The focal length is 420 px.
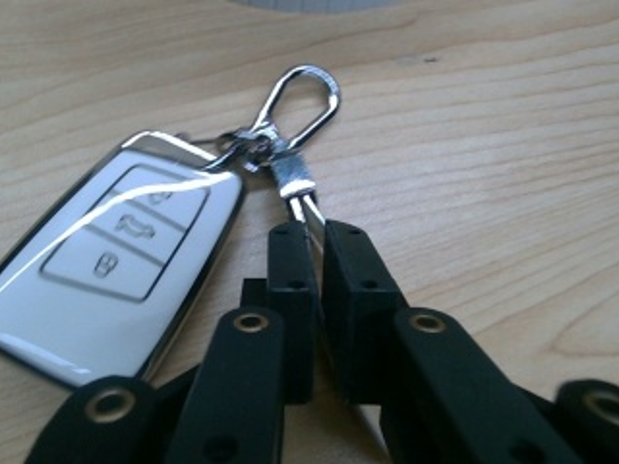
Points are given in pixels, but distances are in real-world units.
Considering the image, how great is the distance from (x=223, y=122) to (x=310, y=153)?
3.0 cm

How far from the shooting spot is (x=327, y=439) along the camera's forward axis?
0.335 ft

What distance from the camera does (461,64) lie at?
0.542ft

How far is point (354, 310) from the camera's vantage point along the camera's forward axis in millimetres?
77

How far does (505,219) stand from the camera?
138 mm

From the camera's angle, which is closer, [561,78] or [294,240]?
[294,240]

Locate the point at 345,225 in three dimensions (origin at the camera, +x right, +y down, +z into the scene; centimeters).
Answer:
(0.8, -0.2, 9.8)

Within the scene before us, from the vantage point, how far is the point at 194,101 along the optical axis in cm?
13.8

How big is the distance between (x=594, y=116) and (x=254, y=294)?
0.498 ft

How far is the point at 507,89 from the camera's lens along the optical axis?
0.535 ft

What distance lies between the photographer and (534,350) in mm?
121

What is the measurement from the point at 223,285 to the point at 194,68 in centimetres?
8.0

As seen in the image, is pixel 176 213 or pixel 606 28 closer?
pixel 176 213

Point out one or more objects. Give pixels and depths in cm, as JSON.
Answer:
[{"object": "silver carabiner clip", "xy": [302, 99], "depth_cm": 14.5}, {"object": "white car key fob", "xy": [103, 258], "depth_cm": 9.5}]

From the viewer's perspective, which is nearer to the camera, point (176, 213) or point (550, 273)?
point (176, 213)

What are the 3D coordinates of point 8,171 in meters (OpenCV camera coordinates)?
(-0.089, -0.018, 0.116)

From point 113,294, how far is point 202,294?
2.5cm

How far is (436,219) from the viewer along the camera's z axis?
0.134m
